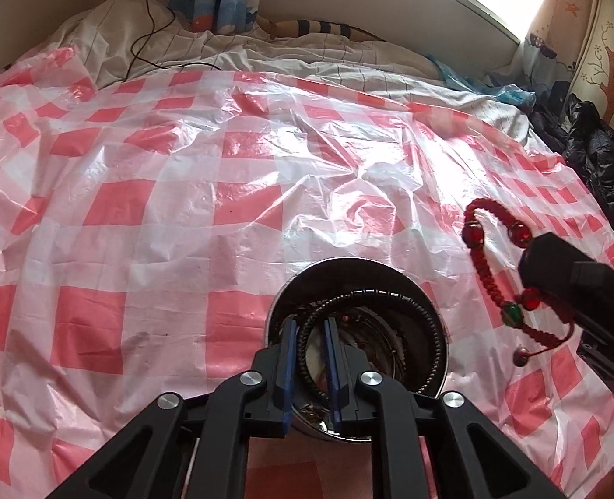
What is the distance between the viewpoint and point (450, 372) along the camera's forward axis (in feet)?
0.519

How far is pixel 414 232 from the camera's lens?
0.230 metres

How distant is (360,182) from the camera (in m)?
0.278

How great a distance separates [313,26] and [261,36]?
0.202 meters

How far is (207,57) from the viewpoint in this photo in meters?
0.472

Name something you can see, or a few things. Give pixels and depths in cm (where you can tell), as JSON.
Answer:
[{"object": "red-checked plastic sheet", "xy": [177, 219], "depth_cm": 18.7}, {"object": "round metal tin", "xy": [402, 286], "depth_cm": 15.1}, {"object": "black braided bracelet", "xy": [433, 324]}, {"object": "black jacket", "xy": [597, 157]}]

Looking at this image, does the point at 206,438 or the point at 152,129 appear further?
the point at 152,129

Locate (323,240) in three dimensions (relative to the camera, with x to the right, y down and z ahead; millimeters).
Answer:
(13, -7, 214)

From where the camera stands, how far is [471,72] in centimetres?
84.1

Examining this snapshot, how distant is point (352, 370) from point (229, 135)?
29.2cm

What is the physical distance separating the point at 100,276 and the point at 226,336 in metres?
0.098

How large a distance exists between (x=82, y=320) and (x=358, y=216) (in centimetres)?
23.4

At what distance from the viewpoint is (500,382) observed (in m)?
0.156

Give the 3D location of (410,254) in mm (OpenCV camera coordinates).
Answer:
(88, 3, 218)

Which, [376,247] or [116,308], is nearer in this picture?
[116,308]

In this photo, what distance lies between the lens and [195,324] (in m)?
0.147

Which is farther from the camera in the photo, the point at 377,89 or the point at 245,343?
the point at 377,89

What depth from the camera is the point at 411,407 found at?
2.41 inches
